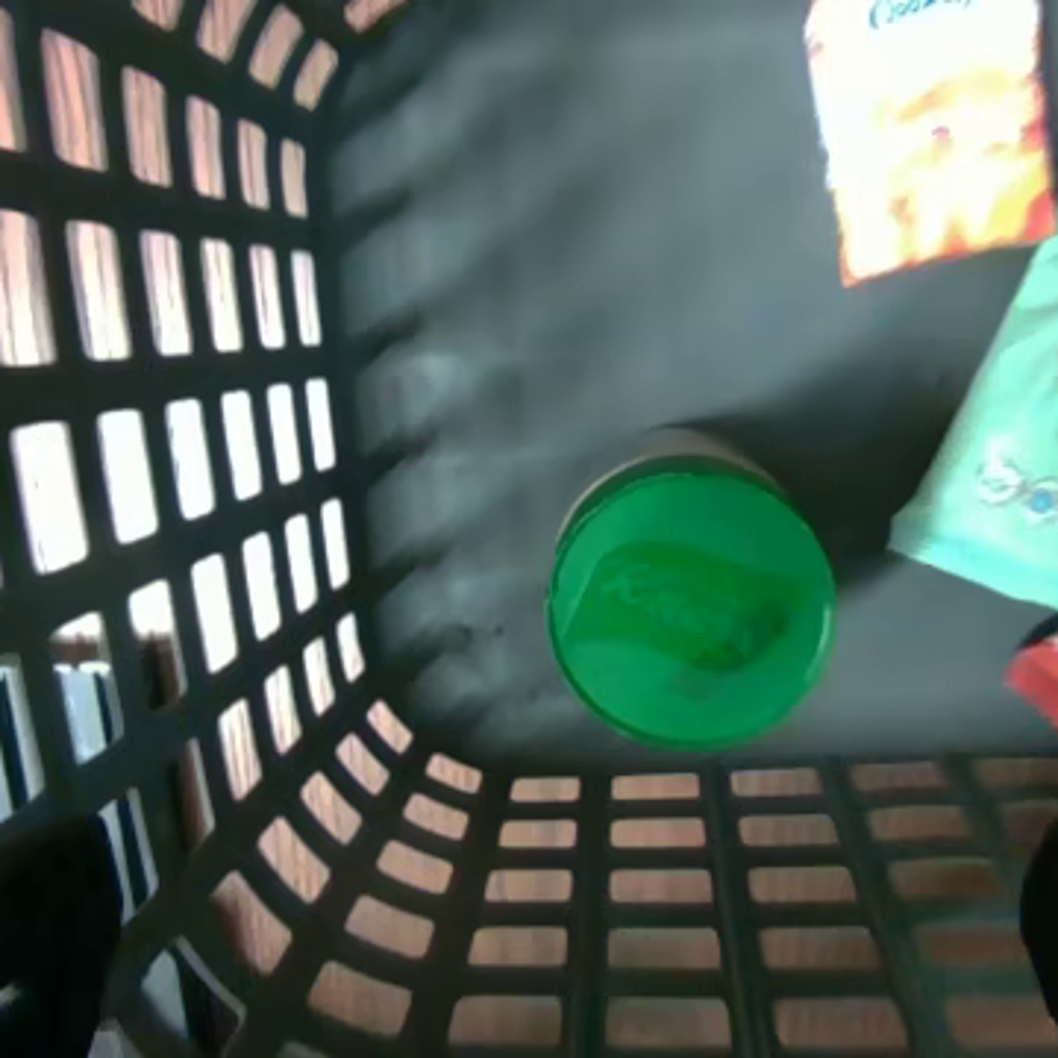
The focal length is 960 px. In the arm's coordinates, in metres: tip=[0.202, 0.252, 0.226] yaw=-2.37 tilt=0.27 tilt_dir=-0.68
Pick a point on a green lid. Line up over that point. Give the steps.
Green lid: pixel (695, 583)
Going straight down, the gripper lands at: (577, 582)
Error right in the picture ≈ 0.025 m
Error up in the picture ≈ 0.000 m
Picture right, in the arm's axes = (cos(yaw), sin(yaw)) = (cos(-2.37), sin(-2.37)) = (-0.717, -0.697)
Picture up, in the arm's axes = (-sin(yaw), cos(yaw)) = (0.697, -0.717)
Move = error right × picture right + error up × picture up = 0.025 × (-0.717, -0.697) + 0.000 × (0.697, -0.717) = (-0.018, -0.017) m
New position = tip + move = (0.202, 0.252) + (-0.018, -0.017) = (0.184, 0.235) m
Distance to move = √((-0.018)² + (-0.017)²) = 0.025 m
Lined up already (within 0.02 m)? 0.025 ≥ 0.02, so no
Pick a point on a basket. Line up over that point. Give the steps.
Basket: pixel (69, 471)
Going straight down, the gripper lands at: (577, 582)
Error right in the picture ≈ -0.091 m
Error up in the picture ≈ 0.028 m
Picture right, in the arm's axes = (cos(yaw), sin(yaw)) = (cos(-2.37), sin(-2.37)) = (-0.717, -0.697)
Picture up, in the arm's axes = (-sin(yaw), cos(yaw)) = (0.697, -0.717)
Move = error right × picture right + error up × picture up = -0.091 × (-0.717, -0.697) + 0.028 × (0.697, -0.717) = (0.085, 0.043) m
New position = tip + move = (0.202, 0.252) + (0.085, 0.043) = (0.287, 0.295) m
Distance to move = √(0.085² + 0.043²) = 0.095 m
Lined up already (within 0.02 m)? 0.095 ≥ 0.02, so no
